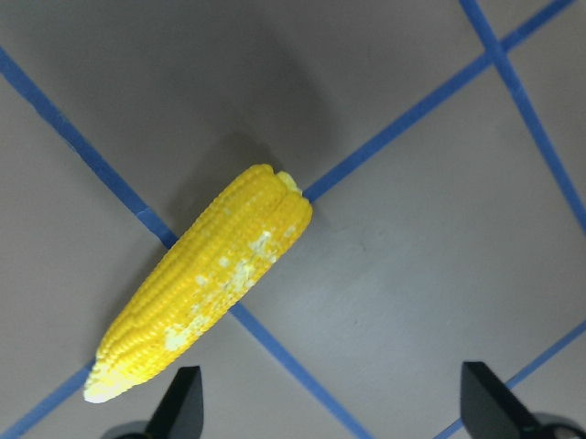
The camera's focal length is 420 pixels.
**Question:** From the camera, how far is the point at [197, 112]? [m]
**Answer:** 0.248 m, roughly.

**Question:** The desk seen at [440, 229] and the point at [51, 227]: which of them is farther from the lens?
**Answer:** The desk seen at [440, 229] is further away.

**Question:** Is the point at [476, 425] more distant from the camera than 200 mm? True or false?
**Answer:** False.

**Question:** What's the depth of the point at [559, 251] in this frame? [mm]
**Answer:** Roughly 317 mm.

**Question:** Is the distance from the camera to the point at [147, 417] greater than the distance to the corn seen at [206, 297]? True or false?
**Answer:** True.

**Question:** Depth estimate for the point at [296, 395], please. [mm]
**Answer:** The depth is 307 mm.

